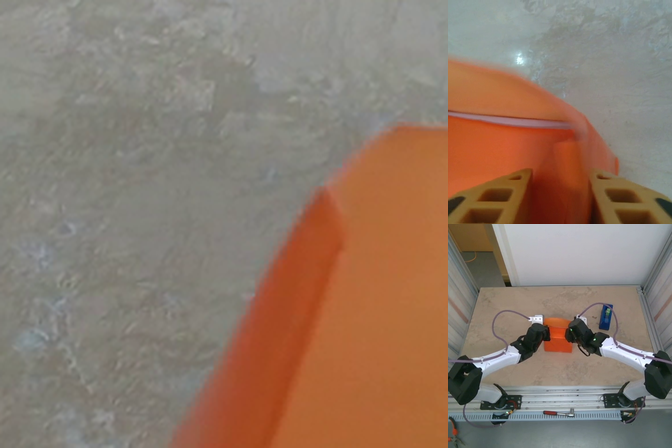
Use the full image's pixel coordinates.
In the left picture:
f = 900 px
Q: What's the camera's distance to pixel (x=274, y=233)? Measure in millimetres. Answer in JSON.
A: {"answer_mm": 314}
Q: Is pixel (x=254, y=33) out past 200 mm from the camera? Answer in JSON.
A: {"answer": true}
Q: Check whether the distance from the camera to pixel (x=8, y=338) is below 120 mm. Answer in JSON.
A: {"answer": false}
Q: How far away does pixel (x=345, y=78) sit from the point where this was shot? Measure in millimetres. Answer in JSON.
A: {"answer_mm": 369}
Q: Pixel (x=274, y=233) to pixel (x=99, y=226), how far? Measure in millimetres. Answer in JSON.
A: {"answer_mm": 61}
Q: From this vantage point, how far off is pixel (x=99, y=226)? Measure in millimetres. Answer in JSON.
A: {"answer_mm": 295}
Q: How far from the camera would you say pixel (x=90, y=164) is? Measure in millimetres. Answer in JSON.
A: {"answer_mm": 309}
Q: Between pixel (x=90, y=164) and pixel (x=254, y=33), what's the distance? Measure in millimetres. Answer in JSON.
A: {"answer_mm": 102}
